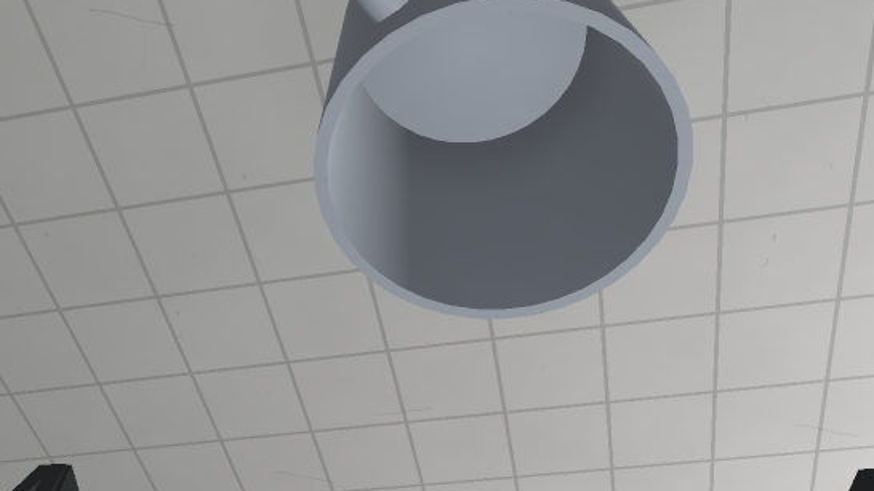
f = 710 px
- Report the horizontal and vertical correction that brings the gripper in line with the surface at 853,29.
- 5.4 inches to the right / 0.4 inches up.
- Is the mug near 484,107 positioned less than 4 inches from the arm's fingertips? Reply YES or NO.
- NO.
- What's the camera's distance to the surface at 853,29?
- About 8.6 inches.
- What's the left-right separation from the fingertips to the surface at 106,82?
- 4.0 inches to the left.
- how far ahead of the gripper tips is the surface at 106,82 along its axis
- About 6.5 inches.
